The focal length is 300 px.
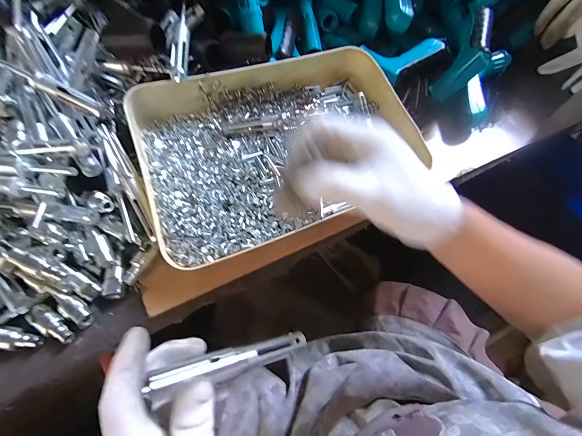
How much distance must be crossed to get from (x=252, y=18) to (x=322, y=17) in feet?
0.455

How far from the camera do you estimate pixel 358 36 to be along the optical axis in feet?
1.572

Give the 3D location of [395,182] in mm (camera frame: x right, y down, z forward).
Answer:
(67, -23, 193)

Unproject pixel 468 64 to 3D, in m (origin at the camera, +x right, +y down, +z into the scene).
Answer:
(0.235, -0.203, 0.394)

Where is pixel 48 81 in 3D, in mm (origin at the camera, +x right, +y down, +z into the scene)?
(-265, -149, 324)

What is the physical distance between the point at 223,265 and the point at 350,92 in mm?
309

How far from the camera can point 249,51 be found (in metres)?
0.380

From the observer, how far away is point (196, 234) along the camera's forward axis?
0.309 metres

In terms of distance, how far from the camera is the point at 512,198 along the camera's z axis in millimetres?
762

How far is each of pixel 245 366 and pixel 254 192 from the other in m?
0.181

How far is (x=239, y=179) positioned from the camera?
1.130 ft

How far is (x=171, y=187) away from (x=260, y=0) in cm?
29.5

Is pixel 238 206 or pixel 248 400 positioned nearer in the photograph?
pixel 238 206

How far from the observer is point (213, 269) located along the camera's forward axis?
339 millimetres

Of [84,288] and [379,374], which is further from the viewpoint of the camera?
[379,374]

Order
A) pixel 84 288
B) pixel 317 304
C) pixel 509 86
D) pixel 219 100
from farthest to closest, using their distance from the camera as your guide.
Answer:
pixel 317 304
pixel 509 86
pixel 219 100
pixel 84 288

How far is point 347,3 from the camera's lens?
0.477 m

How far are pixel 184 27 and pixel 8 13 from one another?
0.627 ft

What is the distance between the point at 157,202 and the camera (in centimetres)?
31.8

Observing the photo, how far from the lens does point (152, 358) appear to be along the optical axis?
0.693 ft

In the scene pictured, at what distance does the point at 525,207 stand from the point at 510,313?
60.5 cm

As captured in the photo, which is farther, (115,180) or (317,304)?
(317,304)

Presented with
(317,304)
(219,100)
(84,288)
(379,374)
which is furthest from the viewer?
(317,304)
